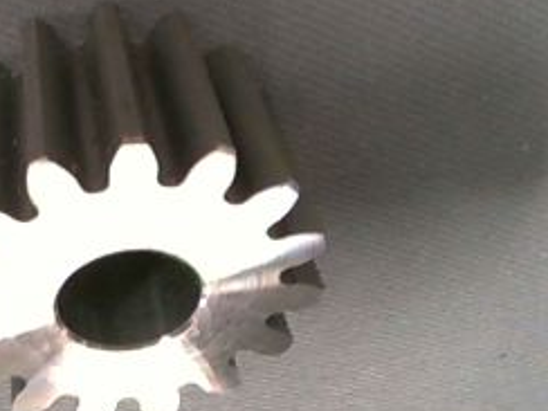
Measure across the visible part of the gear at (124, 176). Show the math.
Physical size ≈ 4.1 cm
Edges: (124, 28), (124, 398)
Apparent size = 398 - 28 = 370 px
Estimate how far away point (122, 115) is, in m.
0.083
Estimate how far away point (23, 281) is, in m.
0.086
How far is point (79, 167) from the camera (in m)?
0.083
